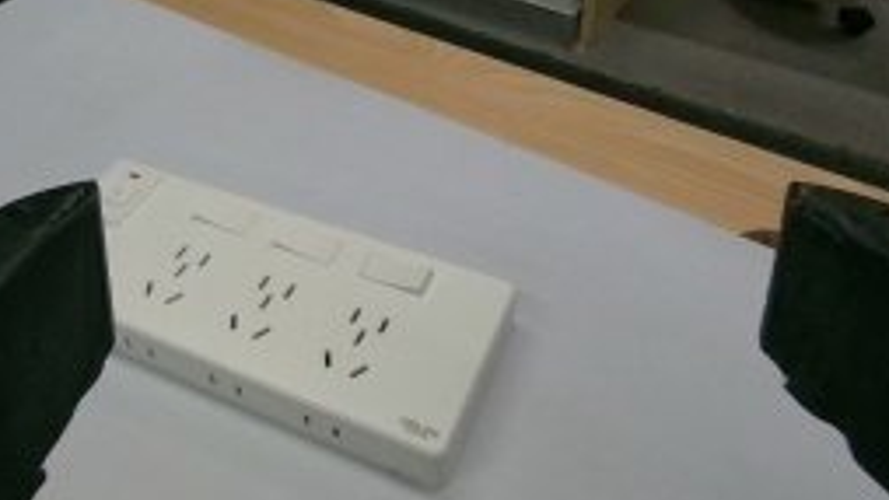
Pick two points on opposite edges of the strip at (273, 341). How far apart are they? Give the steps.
True span ≈ 8.8 cm
Edge pixels: (250, 411), (313, 222)
Apparent span = √((313 − 250)² + (411 − 222)²) = 199 px
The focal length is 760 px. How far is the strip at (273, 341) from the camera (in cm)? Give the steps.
Depth = focal length × true span ÷ apparent span = 760 × 8.8 ÷ 199 = 33.6 cm
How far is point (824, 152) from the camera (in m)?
1.34
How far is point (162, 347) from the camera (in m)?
0.31
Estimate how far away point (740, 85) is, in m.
1.49
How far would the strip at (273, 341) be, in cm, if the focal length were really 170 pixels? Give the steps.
Depth = focal length × true span ÷ apparent span = 170 × 8.8 ÷ 199 = 7.5 cm
